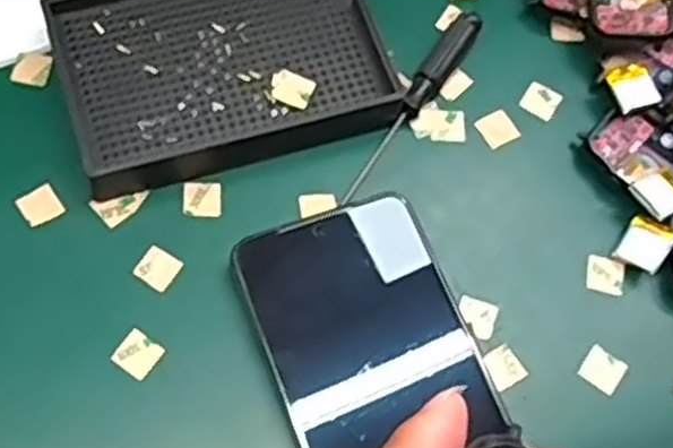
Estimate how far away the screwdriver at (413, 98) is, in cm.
38.0
